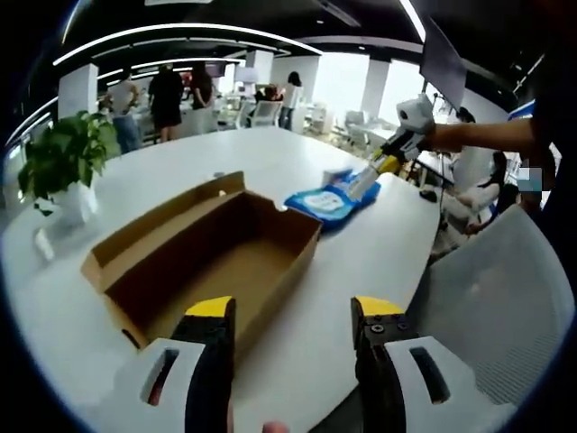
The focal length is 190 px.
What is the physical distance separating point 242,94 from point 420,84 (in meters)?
4.111

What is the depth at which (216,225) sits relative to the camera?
0.965ft

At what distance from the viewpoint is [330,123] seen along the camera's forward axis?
4433mm

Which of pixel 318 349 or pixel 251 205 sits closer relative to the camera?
pixel 318 349

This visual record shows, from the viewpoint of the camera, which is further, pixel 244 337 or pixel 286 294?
pixel 286 294

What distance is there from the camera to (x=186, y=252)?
24.8 cm

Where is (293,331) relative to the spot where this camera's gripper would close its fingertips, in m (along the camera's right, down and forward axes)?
(0.000, 0.109, 0.105)

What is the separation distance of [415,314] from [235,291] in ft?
1.109

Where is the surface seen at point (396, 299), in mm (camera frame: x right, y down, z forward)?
(181, 150, 285)

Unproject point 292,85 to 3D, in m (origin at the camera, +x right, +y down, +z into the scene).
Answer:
(-0.048, -2.427, 2.973)

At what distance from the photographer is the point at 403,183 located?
0.748 meters

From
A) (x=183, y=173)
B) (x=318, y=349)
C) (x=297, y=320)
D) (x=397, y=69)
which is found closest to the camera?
(x=318, y=349)

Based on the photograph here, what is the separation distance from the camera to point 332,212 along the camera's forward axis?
1.353 ft

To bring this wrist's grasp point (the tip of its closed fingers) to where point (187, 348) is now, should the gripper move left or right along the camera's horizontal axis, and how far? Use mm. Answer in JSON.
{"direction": "left", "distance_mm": 38}

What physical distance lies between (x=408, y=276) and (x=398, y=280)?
3.6cm

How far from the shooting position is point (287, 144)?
0.913 meters

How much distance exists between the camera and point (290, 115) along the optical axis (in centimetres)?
345.7

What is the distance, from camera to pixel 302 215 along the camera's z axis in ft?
0.970

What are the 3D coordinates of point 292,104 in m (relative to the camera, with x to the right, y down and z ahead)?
(-0.049, -2.116, 3.206)

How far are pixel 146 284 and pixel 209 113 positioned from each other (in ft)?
9.739

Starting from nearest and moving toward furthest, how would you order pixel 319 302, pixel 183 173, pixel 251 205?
pixel 319 302 < pixel 251 205 < pixel 183 173

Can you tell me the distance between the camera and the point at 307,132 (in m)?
4.400

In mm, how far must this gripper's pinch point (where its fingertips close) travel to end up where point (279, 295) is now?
108

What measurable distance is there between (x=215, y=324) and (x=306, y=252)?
191 mm

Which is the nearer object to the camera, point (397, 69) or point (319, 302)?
point (319, 302)

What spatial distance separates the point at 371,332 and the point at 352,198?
1.091ft

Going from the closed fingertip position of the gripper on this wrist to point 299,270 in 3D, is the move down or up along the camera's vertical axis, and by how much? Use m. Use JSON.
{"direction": "down", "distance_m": 0.026}
